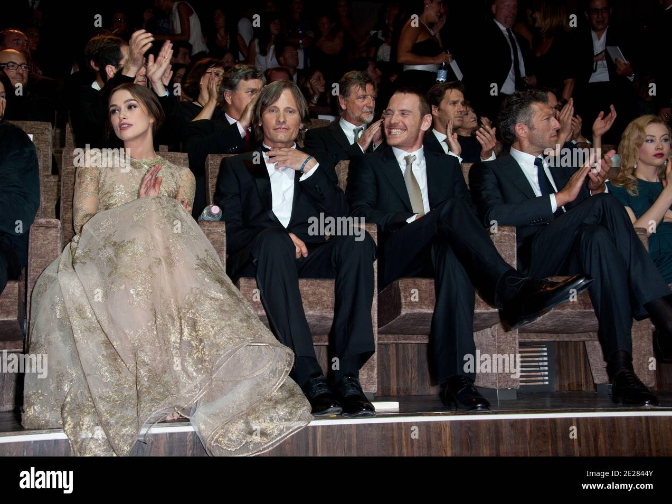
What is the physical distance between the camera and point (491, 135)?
135 inches

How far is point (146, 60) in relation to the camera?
376 centimetres

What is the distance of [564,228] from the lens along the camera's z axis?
7.90 ft

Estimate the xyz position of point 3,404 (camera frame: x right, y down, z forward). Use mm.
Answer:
(-1027, 471, 2231)

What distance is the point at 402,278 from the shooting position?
2.31 meters

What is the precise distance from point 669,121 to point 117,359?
3.79m

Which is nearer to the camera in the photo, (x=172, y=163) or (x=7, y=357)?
(x=7, y=357)

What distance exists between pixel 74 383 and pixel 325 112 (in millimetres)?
3236

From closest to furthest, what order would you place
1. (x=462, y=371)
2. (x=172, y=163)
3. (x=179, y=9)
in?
1. (x=462, y=371)
2. (x=172, y=163)
3. (x=179, y=9)

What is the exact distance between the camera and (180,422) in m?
1.75

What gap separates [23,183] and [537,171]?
6.01 ft

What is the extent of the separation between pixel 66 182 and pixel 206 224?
70cm

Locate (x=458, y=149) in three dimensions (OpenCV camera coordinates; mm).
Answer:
(580, -485, 3422)

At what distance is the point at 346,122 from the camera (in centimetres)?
354

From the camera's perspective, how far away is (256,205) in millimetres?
2400

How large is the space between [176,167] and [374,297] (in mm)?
804

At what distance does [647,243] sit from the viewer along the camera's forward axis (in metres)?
2.50

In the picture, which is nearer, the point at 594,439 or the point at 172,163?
the point at 594,439

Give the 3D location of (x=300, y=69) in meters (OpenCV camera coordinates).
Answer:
(-0.26, -1.33, 5.27)

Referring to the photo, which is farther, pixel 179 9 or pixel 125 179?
pixel 179 9

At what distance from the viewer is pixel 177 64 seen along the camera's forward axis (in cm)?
472

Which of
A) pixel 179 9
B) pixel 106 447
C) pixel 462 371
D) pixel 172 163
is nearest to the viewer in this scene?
pixel 106 447

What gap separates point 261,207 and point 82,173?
0.57 meters
